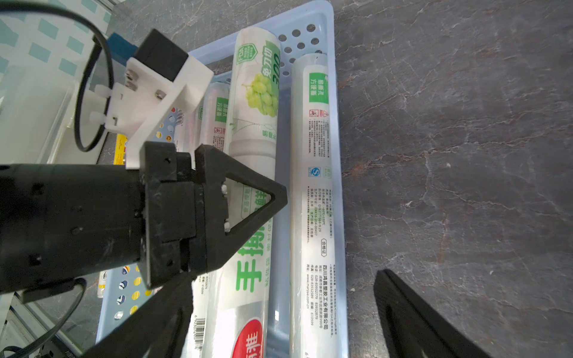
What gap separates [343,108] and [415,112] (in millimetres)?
73

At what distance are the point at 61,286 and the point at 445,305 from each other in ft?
0.856

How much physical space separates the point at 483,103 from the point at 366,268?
18.0 cm

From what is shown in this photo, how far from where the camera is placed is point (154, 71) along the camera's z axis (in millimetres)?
133

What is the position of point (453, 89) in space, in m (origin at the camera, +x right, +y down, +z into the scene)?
(0.169, -0.078, 0.196)

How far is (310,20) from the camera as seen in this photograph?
0.608ft

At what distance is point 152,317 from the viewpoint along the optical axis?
72mm

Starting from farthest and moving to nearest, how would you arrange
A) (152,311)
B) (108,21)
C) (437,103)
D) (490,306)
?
(108,21), (437,103), (490,306), (152,311)

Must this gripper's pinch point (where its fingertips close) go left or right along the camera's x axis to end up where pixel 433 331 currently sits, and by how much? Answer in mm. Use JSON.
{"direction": "right", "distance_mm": 45}

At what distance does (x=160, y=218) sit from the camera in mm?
98

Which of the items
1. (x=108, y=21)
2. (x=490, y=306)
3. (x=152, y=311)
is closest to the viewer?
(x=152, y=311)

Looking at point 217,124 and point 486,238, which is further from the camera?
point 217,124

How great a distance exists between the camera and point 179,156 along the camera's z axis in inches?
4.90

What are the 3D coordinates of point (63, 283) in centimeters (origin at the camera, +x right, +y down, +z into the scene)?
(-10.7, 5.0, 9.8)

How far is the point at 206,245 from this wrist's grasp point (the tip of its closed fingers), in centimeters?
4.6

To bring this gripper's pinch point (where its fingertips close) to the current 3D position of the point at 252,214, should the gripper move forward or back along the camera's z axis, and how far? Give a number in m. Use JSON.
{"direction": "forward", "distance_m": 0.054}

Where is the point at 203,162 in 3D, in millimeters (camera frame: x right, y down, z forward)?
(-46, -6, 118)

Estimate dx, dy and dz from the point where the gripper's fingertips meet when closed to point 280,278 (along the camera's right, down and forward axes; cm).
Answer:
(-0.3, 6.0, 13.2)

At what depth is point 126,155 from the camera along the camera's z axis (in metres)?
0.118

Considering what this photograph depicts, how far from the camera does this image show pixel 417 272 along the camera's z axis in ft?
0.592

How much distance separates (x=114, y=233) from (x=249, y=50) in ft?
0.552

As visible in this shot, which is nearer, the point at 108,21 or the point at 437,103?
the point at 437,103

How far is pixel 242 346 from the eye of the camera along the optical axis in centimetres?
14.0

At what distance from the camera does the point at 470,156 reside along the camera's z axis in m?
0.181

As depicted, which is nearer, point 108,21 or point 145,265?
point 145,265

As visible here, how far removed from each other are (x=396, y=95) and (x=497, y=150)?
97mm
